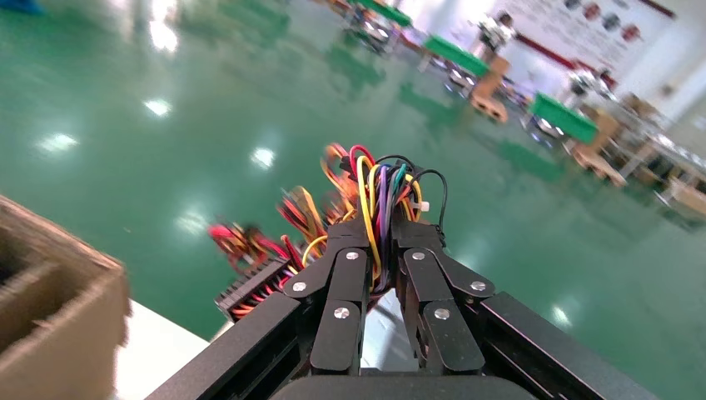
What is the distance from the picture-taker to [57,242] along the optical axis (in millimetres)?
387

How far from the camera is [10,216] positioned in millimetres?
389
